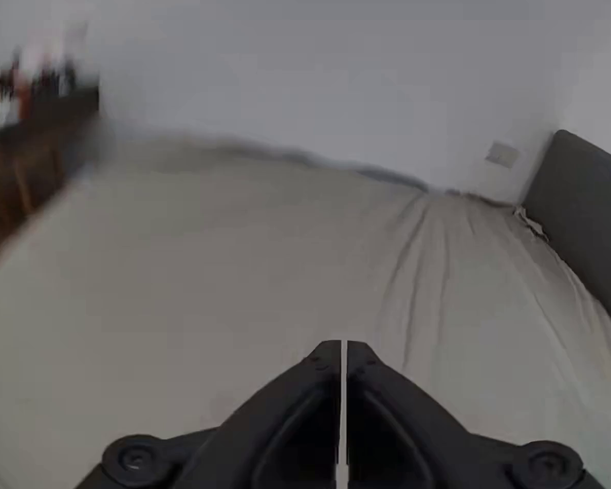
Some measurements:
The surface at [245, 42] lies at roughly 38.6 inches from the camera.
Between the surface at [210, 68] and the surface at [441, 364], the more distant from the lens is the surface at [210, 68].
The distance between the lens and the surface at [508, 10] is 29.3 inches.
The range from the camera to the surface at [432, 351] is 22.3 inches.
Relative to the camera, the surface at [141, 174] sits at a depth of 42.3 inches.
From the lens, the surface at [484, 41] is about 33.7 inches away.
